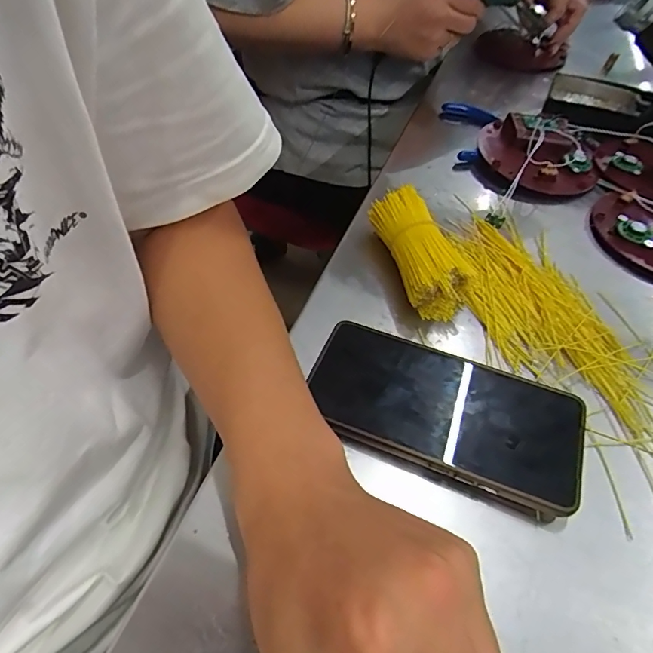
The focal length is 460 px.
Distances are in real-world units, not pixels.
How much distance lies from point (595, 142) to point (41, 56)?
518mm

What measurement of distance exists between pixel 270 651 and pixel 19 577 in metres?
0.146

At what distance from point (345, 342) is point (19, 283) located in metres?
0.186

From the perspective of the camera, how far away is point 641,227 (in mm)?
385

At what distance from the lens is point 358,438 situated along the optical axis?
0.271m

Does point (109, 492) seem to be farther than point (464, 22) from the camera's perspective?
No

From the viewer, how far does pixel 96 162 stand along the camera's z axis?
0.199m

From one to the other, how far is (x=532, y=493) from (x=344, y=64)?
1.831 feet

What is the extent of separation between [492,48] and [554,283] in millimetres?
467

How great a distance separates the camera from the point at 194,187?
27.6cm

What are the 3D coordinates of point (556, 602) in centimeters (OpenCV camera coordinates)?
(11.5, 13.8, 23.2)

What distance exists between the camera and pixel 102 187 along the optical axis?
0.691ft

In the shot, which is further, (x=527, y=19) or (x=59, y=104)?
(x=527, y=19)

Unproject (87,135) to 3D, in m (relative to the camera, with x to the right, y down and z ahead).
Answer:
(-0.097, -0.078, 0.189)

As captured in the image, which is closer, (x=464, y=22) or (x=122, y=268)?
(x=122, y=268)

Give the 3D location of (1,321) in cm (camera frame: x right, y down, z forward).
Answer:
(-12.1, -0.2, 17.3)

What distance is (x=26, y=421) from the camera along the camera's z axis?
0.650 feet

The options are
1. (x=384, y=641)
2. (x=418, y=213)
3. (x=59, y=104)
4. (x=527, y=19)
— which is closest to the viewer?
(x=384, y=641)

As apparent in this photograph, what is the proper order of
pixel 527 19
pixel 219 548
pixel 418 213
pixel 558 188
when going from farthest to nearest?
pixel 527 19 → pixel 219 548 → pixel 558 188 → pixel 418 213

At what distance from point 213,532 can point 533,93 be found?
2.072 feet

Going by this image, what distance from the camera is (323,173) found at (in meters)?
0.704

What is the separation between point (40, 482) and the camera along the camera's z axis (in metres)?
0.216

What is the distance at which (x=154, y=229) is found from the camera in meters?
0.302
